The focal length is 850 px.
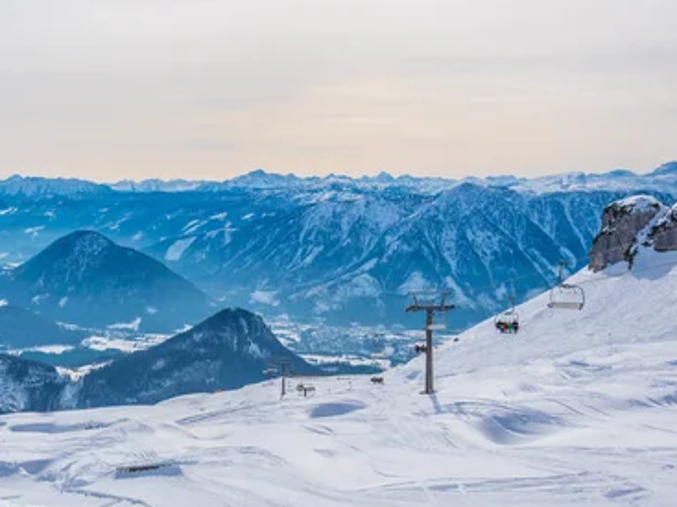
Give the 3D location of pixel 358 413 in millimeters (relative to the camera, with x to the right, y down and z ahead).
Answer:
(1372, 11487, 62051)

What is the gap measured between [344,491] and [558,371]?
38758 millimetres

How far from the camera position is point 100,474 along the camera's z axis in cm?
4453

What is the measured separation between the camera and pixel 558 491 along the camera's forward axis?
37.4 metres

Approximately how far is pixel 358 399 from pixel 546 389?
14904mm

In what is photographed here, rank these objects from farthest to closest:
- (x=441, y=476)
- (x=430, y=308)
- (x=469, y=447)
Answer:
(x=430, y=308) → (x=469, y=447) → (x=441, y=476)

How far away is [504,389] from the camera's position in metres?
64.5

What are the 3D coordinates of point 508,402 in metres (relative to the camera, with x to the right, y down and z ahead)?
(11.07, 9.84, 58.17)

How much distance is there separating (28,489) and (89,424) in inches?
1179

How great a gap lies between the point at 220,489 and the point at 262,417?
27.1m

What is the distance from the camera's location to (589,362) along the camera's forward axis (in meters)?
78.2

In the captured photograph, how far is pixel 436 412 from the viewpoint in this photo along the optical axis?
58.1 m

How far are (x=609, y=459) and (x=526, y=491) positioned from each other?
6424mm

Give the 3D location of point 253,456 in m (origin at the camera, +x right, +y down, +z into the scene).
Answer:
(-4.61, 10.95, 46.28)

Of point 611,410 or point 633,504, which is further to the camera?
point 611,410

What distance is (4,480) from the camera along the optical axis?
4592 cm

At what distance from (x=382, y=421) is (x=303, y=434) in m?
6.46

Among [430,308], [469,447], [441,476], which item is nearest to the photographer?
[441,476]

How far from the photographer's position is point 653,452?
43.4 m

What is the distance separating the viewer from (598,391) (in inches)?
2384

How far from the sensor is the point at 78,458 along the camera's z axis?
48.2 m

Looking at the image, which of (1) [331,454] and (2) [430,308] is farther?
(2) [430,308]
